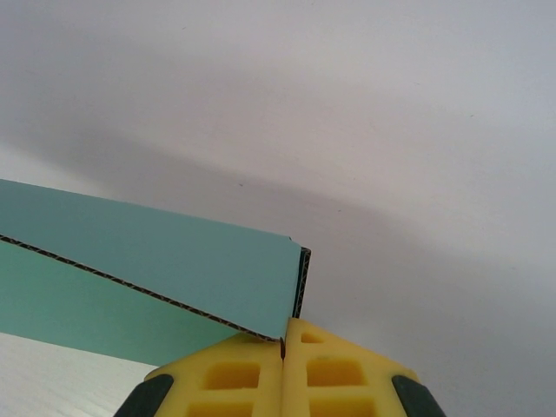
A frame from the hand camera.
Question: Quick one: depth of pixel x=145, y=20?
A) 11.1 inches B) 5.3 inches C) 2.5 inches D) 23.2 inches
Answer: A) 11.1 inches

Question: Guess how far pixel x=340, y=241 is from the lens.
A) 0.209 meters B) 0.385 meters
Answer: A) 0.209 meters

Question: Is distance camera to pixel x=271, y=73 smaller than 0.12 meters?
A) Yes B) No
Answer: B) No

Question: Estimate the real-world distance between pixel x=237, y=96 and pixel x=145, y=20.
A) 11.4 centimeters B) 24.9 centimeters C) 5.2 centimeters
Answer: A) 11.4 centimeters

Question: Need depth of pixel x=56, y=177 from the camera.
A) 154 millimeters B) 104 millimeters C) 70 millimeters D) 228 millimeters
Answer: D) 228 millimeters

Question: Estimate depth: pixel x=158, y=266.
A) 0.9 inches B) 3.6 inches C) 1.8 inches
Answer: B) 3.6 inches

